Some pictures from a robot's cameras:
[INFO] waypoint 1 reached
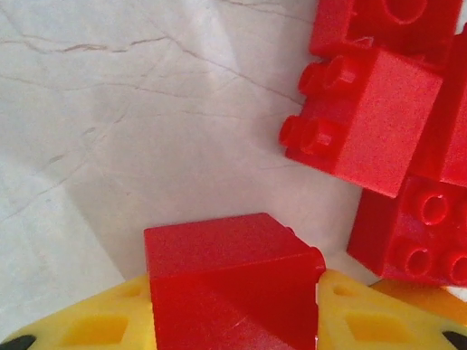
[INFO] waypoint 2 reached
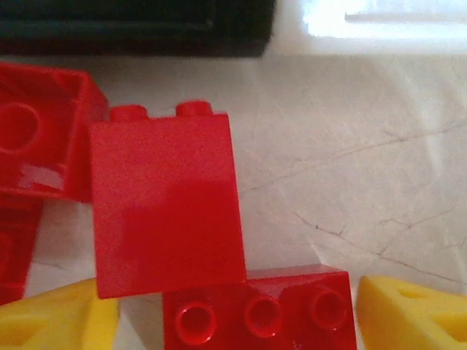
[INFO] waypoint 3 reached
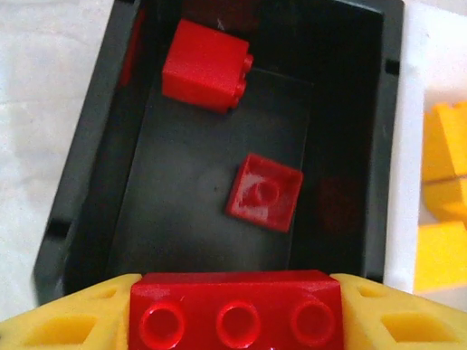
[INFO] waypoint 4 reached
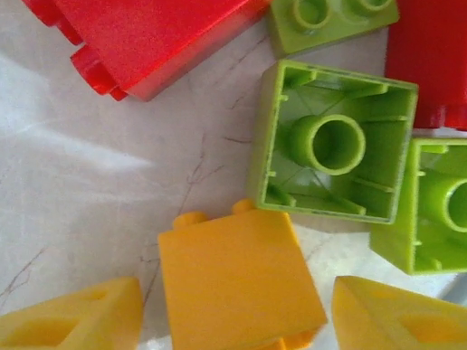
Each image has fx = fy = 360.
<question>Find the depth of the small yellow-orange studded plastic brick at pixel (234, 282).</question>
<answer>About 7.6 centimeters</answer>
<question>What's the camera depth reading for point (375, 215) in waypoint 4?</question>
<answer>About 8.3 centimeters</answer>
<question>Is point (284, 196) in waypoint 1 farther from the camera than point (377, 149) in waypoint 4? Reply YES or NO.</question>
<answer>YES</answer>
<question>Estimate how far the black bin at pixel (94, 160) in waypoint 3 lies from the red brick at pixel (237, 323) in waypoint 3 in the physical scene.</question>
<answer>About 7.6 centimeters</answer>
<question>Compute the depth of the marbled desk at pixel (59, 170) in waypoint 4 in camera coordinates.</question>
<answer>About 9.2 centimeters</answer>
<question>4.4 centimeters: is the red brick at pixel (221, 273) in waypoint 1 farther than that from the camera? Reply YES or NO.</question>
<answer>YES</answer>
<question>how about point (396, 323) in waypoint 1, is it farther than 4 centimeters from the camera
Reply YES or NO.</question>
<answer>YES</answer>
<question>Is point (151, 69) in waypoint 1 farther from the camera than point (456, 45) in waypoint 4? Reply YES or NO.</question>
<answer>YES</answer>
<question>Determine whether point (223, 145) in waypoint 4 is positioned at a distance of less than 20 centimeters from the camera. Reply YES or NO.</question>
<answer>YES</answer>
